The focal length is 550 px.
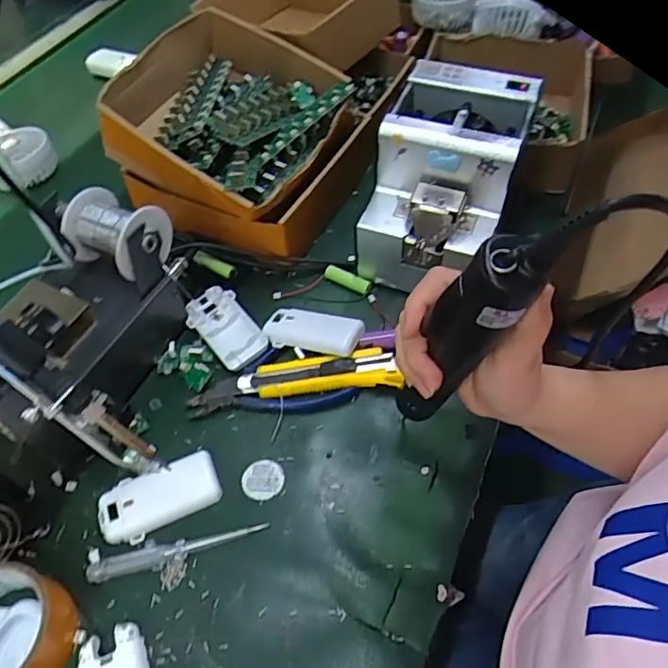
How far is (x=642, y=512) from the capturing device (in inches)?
12.86

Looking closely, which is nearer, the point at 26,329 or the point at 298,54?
the point at 26,329

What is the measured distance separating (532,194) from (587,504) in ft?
1.119

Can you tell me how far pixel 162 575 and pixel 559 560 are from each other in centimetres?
32.8

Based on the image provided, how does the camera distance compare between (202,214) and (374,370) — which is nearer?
(374,370)

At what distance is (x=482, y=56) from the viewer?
761 mm

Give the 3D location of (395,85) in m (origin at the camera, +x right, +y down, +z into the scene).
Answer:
(0.079, -0.316, 0.699)

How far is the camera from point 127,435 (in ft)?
1.156

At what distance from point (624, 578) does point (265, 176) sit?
45.2cm

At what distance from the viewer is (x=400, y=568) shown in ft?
1.329

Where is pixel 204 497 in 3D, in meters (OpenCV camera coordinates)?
(-0.104, 0.131, 0.439)

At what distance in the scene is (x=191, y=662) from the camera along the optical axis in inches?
14.93

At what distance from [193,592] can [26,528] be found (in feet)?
0.473

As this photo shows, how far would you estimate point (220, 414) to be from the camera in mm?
488

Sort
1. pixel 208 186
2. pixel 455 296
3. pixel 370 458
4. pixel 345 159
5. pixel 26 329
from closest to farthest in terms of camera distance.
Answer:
pixel 455 296
pixel 26 329
pixel 370 458
pixel 208 186
pixel 345 159

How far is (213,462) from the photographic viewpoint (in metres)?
0.456

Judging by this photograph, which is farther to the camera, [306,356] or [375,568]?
[306,356]

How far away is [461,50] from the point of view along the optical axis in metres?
0.746

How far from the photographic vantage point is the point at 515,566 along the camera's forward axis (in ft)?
1.652

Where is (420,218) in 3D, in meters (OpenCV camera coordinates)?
(0.078, -0.104, 0.497)

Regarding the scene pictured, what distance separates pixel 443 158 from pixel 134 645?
0.448 m

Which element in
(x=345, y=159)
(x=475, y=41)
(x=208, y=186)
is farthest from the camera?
(x=475, y=41)

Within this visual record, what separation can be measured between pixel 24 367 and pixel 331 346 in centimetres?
25.5
